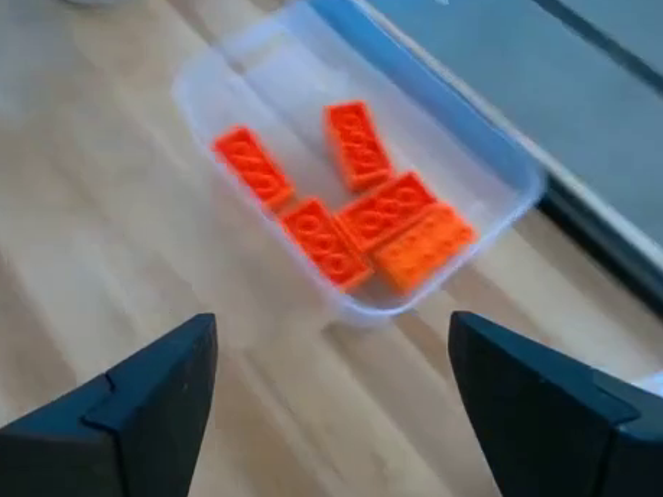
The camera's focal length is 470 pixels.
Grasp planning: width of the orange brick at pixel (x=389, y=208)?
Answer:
1.4 in
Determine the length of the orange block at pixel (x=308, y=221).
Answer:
2.5 in
